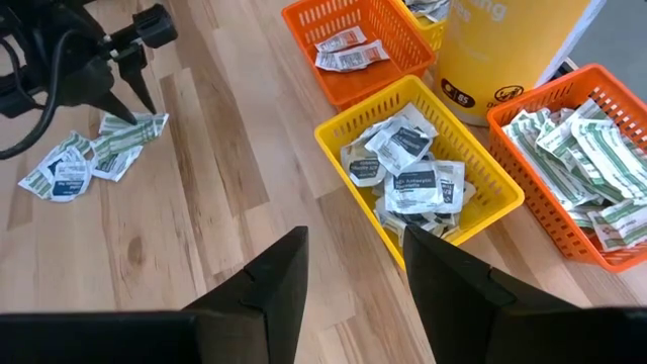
tool tip to the yellow basket at <497, 198>, distance please
A. 2032 mm
B. 455 mm
C. 215 mm
D. 962 mm
Answer:
C
Does the orange basket at <589, 82> lie left or right of the jaws?
A. right
B. left
Answer:
A
How far in the gripper's pointing direction does the orange basket at <589, 82> lie beyond the fingertips?
A. 345 mm
B. 126 mm
C. 209 mm
D. 572 mm
Answer:
C
